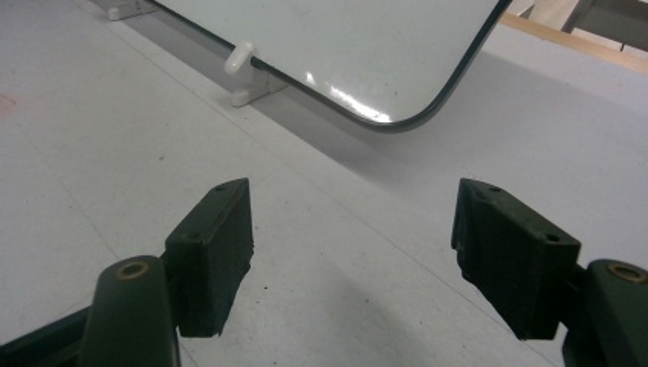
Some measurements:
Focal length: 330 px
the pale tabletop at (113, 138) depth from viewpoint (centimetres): 19
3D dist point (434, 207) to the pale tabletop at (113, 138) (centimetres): 19
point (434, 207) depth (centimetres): 18
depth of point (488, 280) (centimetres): 8
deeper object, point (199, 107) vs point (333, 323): point (199, 107)
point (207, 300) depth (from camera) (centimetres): 7
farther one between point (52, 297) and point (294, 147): point (294, 147)
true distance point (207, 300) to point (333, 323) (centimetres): 8
